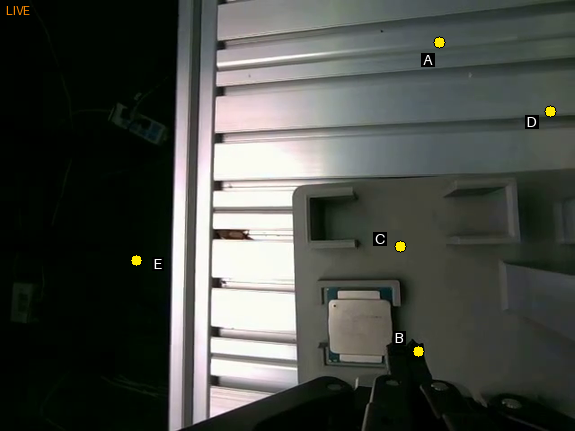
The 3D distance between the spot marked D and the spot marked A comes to 8.6 centimeters.
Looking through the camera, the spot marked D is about 22.8 centimeters away.
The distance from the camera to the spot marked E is 129.4 centimeters.
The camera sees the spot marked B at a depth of 13.5 centimeters.
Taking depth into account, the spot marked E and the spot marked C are 122.5 centimeters apart.
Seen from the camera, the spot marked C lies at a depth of 24.5 centimeters.
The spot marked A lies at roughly 24.9 centimeters from the camera.
